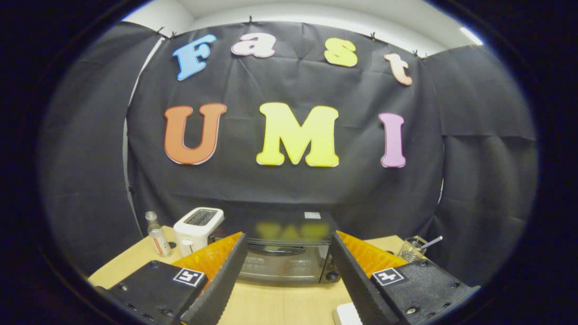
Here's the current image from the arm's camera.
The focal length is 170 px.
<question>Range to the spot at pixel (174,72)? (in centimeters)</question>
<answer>I'd say 62.3 cm.</answer>
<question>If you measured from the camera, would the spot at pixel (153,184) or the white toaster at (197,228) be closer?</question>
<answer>The white toaster at (197,228), by the look of it.</answer>
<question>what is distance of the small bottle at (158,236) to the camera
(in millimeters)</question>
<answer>That's 371 mm.</answer>
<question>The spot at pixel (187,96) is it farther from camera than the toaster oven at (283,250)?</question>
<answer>yep</answer>
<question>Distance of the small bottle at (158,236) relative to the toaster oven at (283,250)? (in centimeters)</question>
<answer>42.7 cm or so.</answer>
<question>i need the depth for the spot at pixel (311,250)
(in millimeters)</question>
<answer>322 mm, roughly.</answer>
